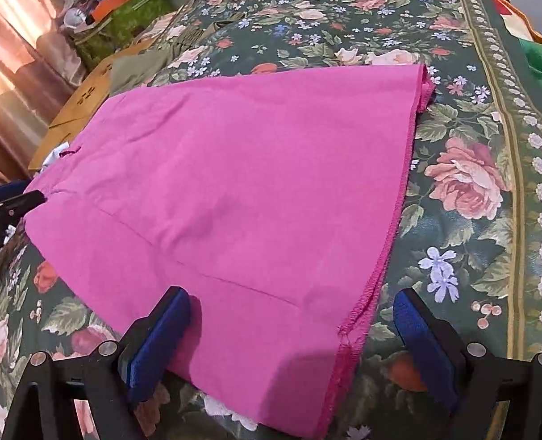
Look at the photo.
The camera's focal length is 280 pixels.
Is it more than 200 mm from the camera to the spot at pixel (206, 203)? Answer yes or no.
No
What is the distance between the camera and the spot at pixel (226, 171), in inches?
6.5 in
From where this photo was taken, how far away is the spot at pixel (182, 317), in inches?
3.9 in
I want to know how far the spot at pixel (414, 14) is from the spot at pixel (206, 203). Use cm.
39.3 cm
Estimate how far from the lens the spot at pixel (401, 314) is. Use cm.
9.5 cm
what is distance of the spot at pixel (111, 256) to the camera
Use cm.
12.9 cm
